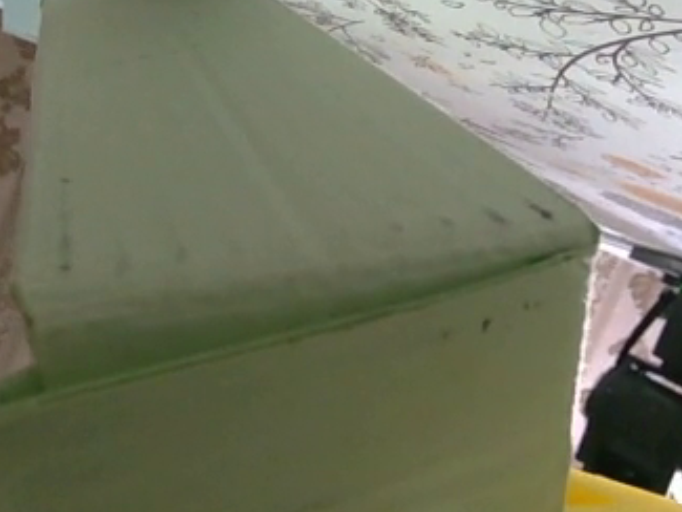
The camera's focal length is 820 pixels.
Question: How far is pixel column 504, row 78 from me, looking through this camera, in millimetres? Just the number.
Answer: 181

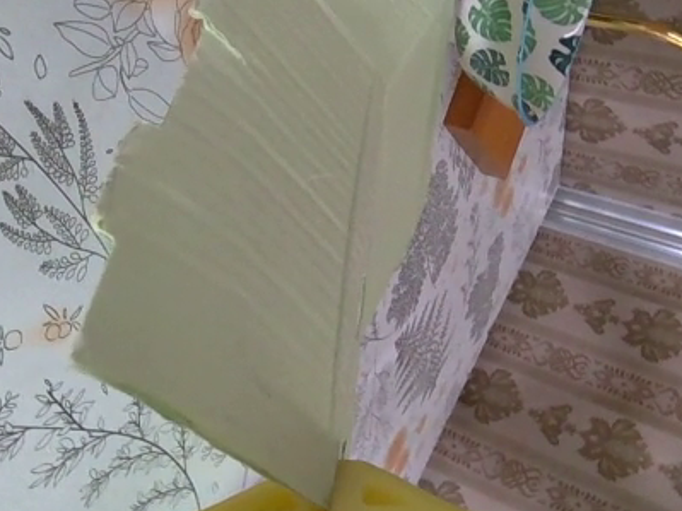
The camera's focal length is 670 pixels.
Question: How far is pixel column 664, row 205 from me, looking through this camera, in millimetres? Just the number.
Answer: 777

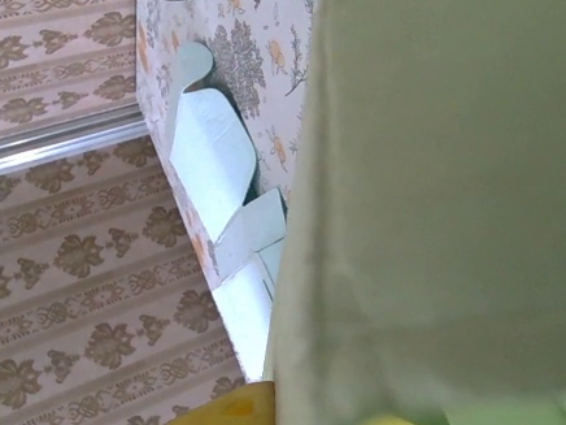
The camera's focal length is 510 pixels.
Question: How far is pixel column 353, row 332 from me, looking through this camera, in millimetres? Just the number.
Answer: 79

